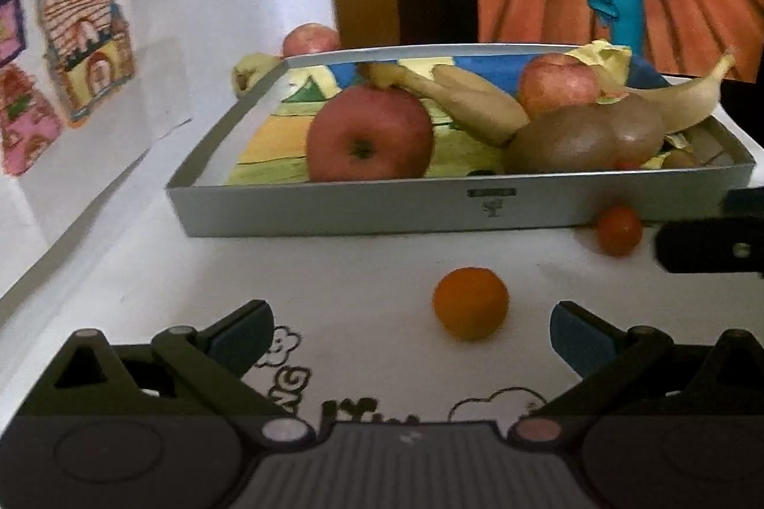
[request] If a vertical line is drawn on the image halfway between the tomato @ (620, 230) and the orange @ (471, 299), is the orange @ (471, 299) to its left or right?
(1) right
(2) left
[reply] (2) left
[request] To swap the places of the orange @ (471, 299) and the tomato @ (620, 230), which way in the image must the orange @ (471, 299) move, left or right?
(1) right
(2) left
[reply] (1) right
[request] If a spotlight crossed the photo starting at the right edge, would it light the shallow grey tray @ (211, 209) before or after lighting the centre?
(1) after
(2) before
[reply] (1) after
